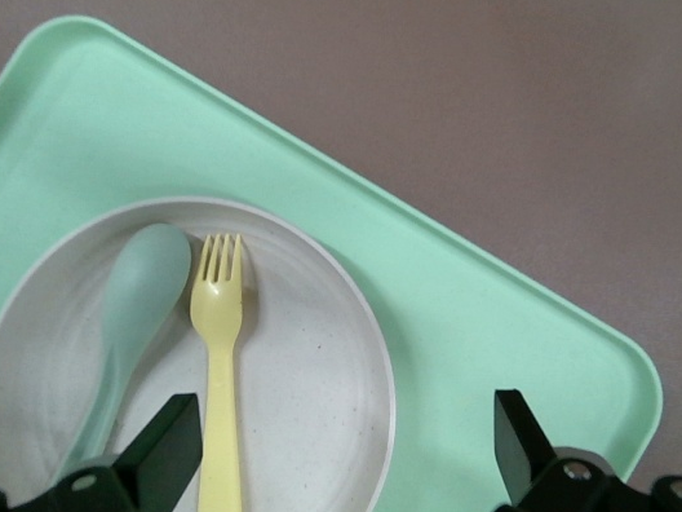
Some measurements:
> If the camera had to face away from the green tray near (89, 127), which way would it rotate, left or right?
Right
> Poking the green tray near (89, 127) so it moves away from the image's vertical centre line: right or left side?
Right
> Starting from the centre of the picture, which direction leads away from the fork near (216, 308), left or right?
Right
